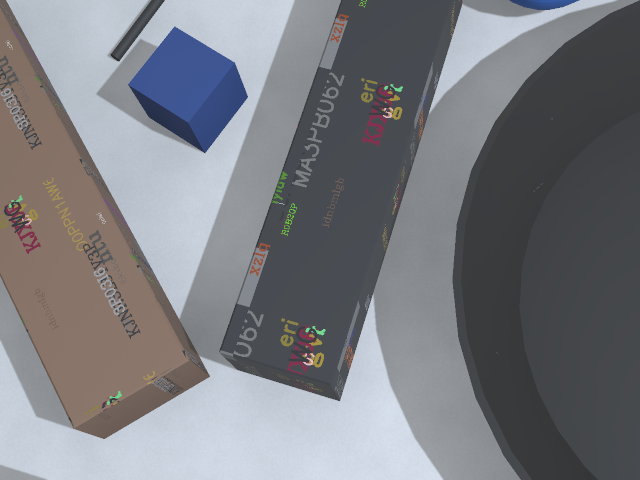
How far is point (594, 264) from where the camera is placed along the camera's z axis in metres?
0.375

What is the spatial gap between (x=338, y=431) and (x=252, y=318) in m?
0.060

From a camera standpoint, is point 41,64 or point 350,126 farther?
point 41,64

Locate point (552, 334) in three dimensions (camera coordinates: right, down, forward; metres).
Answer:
(0.089, 0.036, 0.368)

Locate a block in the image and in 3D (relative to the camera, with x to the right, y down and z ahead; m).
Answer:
(189,89), at (-0.052, -0.060, 0.385)

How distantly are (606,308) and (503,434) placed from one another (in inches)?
3.15

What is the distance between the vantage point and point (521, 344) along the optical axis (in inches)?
14.42

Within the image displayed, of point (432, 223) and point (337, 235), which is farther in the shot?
point (432, 223)

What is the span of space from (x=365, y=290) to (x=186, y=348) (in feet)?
0.229

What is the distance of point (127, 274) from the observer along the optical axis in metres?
0.358

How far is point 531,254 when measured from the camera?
1.242 ft

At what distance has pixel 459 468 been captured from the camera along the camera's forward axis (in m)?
0.361

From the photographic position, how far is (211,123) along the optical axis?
40.0 cm

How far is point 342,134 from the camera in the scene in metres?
0.365

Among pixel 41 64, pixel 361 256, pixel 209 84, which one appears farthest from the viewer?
pixel 41 64

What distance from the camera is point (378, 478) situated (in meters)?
0.363

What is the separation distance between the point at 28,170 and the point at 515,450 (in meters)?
0.211

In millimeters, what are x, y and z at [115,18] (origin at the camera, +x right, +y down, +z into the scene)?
(-93, -100, 435)
